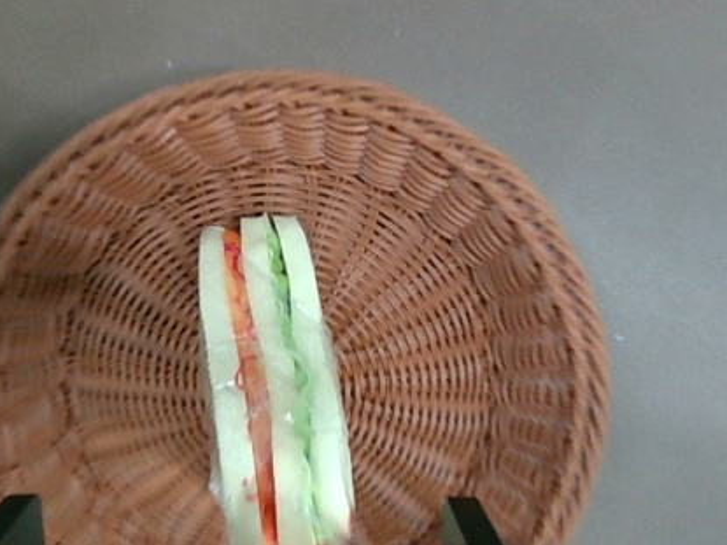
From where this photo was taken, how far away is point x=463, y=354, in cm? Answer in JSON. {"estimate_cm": 34.4}
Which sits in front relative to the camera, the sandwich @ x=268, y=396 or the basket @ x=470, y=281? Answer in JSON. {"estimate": "sandwich"}
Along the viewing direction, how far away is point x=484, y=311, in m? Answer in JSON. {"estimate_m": 0.345}
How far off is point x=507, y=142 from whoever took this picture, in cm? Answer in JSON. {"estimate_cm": 35.0}
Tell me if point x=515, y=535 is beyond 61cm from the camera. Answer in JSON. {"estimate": false}
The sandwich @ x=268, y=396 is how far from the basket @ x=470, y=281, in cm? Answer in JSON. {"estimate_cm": 13.2}
